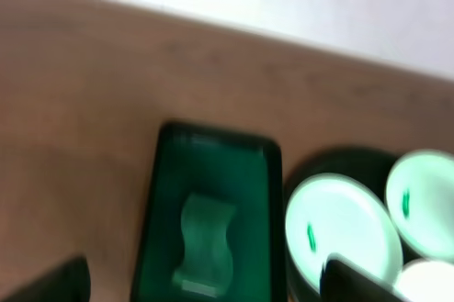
Current distance from fingertips to the green sponge at <202, 275>?
(1) 280 millimeters
(2) 594 millimeters
Answer:
(1)
